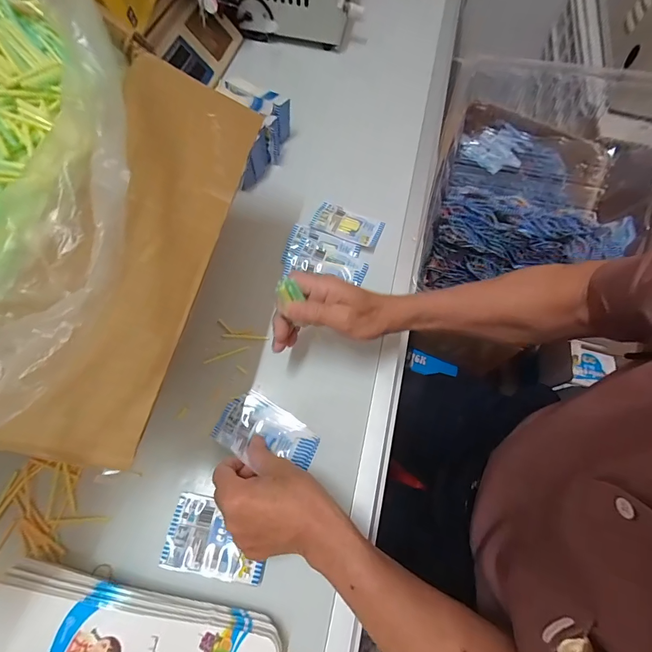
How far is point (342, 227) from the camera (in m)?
0.532
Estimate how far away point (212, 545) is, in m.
0.366
